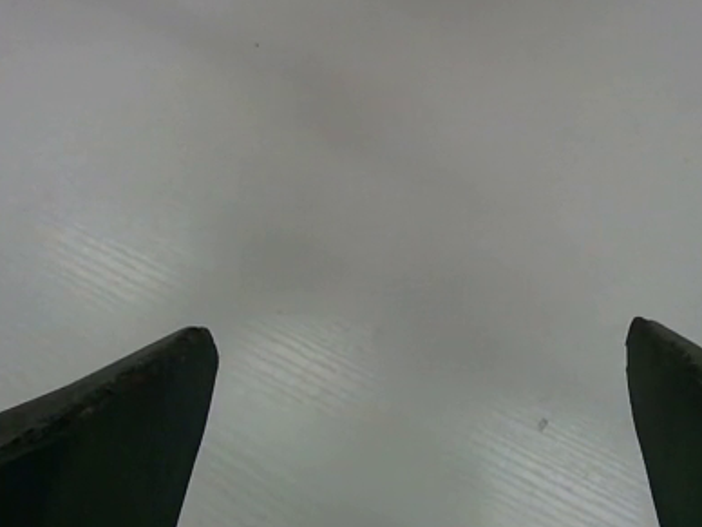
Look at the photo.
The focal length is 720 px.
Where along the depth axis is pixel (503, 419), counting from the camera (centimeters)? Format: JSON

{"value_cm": 33.4}

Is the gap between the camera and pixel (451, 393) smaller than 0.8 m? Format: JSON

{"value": true}

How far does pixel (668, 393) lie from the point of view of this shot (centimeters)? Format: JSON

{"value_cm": 11.6}

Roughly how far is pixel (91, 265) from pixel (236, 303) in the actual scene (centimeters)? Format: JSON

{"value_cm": 7.7}

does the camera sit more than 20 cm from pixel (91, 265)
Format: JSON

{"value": true}

